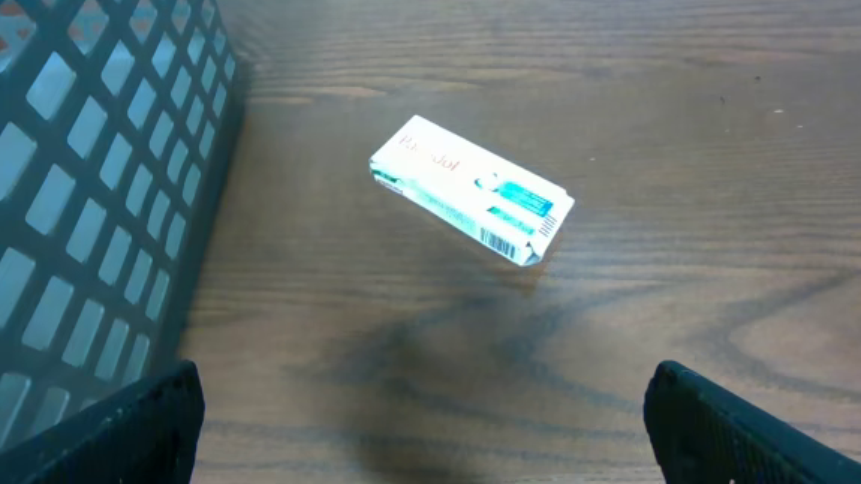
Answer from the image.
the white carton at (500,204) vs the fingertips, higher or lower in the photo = higher
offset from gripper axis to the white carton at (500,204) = right by 5 centimetres; down by 5 centimetres
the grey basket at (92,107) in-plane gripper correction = left by 14 centimetres; up by 2 centimetres
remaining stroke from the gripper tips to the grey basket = 13 centimetres
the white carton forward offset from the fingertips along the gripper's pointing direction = 20 centimetres
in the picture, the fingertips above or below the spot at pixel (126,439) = above
